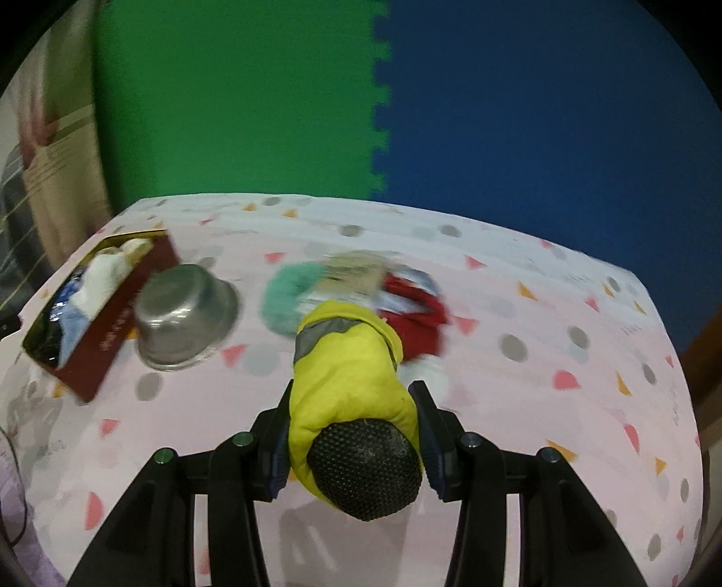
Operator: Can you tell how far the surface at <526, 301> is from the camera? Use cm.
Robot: About 27.7 cm.
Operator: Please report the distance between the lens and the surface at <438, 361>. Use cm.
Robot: Approximately 22.4 cm.
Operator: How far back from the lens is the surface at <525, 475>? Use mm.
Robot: The surface at <525, 475> sits about 59 mm away.
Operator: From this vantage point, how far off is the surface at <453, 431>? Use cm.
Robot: Around 7.8 cm.
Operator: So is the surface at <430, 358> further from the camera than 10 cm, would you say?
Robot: Yes.
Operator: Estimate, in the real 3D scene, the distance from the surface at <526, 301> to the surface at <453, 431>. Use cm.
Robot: Estimated: 26.4 cm.
